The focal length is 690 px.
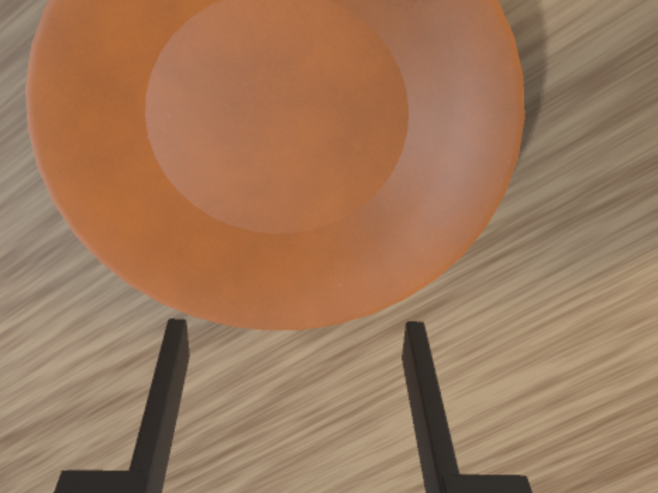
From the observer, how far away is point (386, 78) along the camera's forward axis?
0.810ft

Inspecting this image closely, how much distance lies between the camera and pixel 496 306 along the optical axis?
0.313 meters

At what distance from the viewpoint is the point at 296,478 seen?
37.5 cm

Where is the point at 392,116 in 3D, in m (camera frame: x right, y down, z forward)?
(0.024, -0.049, 0.255)

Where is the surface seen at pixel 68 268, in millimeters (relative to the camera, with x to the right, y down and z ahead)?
(-113, 9, 293)

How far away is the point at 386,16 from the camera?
0.758 feet

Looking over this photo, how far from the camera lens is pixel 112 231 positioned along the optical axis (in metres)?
0.264

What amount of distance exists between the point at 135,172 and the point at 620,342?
0.232 meters

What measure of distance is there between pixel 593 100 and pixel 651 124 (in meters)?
0.026

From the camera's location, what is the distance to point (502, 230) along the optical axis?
291 millimetres

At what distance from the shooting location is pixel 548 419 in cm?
35.5

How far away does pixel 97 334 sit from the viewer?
0.315 metres

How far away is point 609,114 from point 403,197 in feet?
0.273
